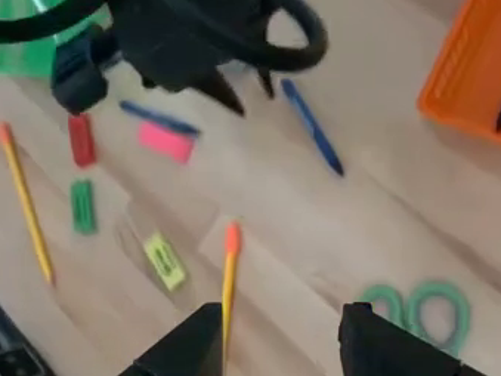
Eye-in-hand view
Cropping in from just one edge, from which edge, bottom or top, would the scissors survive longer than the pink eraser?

top

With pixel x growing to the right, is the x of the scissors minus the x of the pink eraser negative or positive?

positive

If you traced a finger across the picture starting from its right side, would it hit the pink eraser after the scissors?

yes

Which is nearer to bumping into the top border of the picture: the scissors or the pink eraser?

the pink eraser

